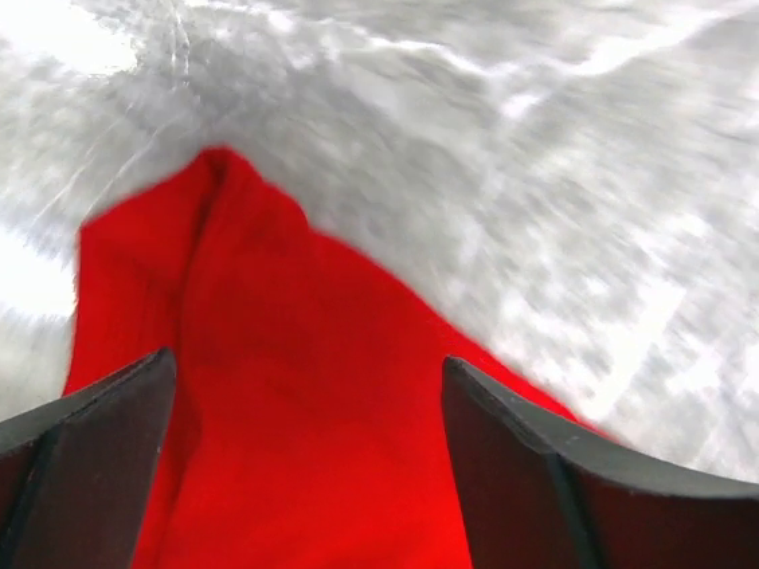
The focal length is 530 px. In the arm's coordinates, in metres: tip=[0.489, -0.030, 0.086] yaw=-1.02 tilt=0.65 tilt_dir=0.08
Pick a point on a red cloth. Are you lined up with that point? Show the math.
Red cloth: at (304, 502)
Going straight down, the gripper lands at: (261, 303)
Gap right in the picture ≈ 0.017 m
Gap up in the picture ≈ -0.100 m
Picture right, in the arm's axes = (cos(yaw), sin(yaw)) = (cos(-1.02), sin(-1.02)) = (0.523, -0.852)
Picture up, in the arm's axes = (-sin(yaw), cos(yaw)) = (0.852, 0.523)
Move = gap right × picture right + gap up × picture up = 0.017 × (0.523, -0.852) + (-0.100) × (0.852, 0.523) = (-0.076, -0.067) m
New position = tip + move = (0.489, -0.030) + (-0.076, -0.067) = (0.413, -0.097) m
Distance to move = √((-0.076)² + (-0.067)²) = 0.101 m
Lined up (within 0.02 m)? 0.101 ≥ 0.02, so no
